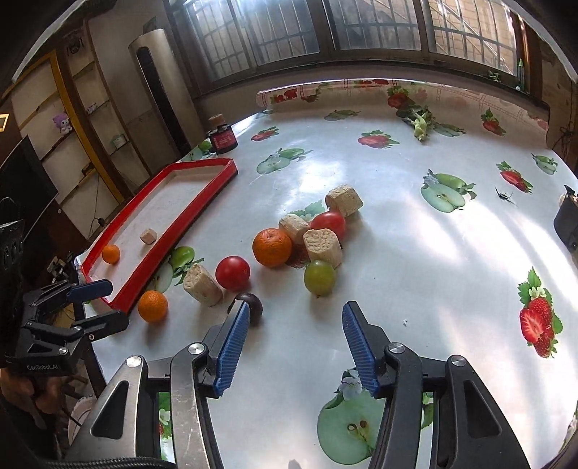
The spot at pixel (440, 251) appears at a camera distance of 0.180 metres.
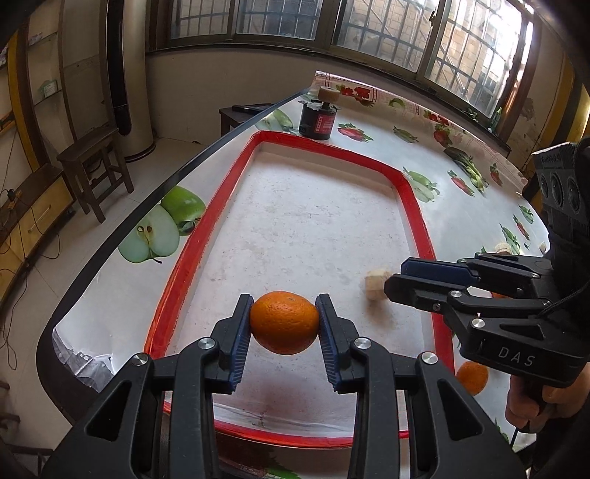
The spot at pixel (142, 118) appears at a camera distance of 1.347 metres.
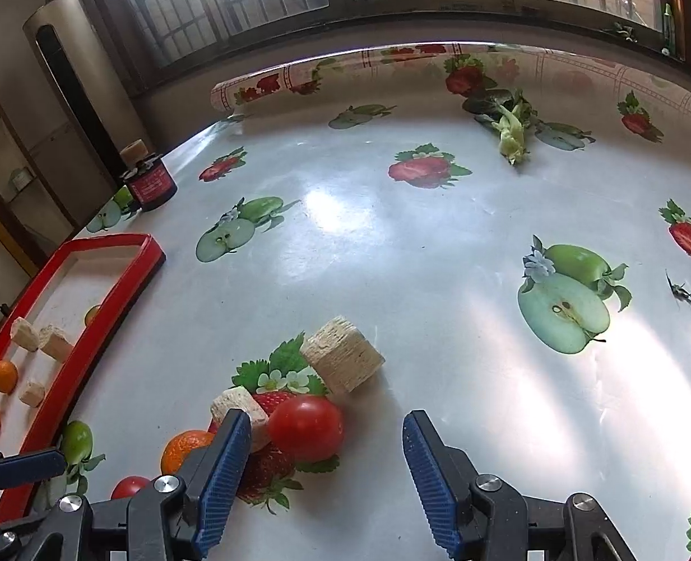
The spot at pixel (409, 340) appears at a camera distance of 0.181 metres.
